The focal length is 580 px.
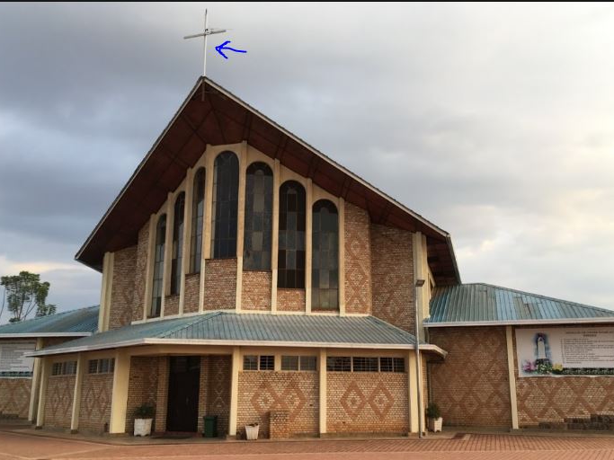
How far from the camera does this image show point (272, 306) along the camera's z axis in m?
21.8

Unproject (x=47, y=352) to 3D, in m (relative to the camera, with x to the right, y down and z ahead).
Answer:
(-10.34, 4.88, 23.29)

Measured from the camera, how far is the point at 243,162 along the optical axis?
22.8 meters

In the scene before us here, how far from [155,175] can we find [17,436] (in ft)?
36.7

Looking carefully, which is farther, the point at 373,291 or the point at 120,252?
the point at 120,252

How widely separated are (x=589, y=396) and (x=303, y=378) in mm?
10832

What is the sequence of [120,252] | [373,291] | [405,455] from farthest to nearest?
1. [120,252]
2. [373,291]
3. [405,455]

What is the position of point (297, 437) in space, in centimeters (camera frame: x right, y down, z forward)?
(-33, 694, 1945)

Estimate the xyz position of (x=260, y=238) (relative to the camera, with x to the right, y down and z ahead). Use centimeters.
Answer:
(-181, 33, 2246)

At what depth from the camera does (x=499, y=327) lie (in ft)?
75.7

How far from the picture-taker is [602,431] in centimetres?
2098

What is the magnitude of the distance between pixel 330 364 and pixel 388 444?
3505 millimetres

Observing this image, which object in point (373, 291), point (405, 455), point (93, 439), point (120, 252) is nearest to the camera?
point (405, 455)

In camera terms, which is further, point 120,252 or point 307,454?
point 120,252

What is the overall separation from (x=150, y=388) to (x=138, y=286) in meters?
5.41

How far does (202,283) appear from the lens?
22078 mm

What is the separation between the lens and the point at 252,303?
2179 centimetres

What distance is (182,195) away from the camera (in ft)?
81.0

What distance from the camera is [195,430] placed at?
20.9 meters

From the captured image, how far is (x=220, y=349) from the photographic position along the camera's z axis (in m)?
19.4

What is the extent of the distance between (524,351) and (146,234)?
1672 cm

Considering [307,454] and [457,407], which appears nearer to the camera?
[307,454]

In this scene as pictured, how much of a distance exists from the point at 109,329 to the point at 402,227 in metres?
14.2
